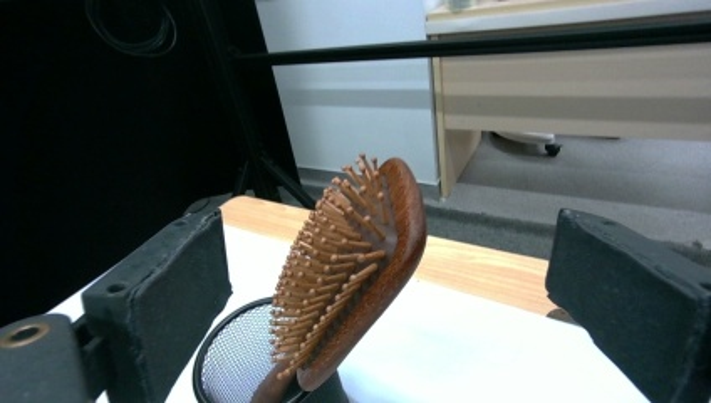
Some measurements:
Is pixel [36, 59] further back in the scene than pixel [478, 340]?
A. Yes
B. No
A.
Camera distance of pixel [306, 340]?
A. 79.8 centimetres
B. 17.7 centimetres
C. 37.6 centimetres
B.
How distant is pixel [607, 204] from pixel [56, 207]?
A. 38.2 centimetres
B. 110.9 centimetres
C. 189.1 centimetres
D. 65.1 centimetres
C.
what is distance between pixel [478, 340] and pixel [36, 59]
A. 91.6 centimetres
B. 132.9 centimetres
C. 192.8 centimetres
B.
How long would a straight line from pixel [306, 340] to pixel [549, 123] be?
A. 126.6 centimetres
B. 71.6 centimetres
A.
